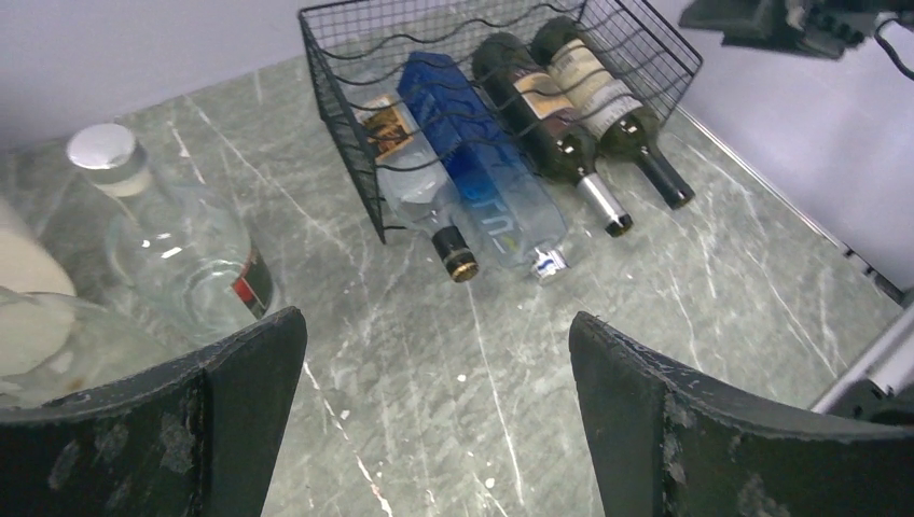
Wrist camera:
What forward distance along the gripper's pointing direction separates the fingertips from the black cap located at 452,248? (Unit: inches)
8.1 inches more.
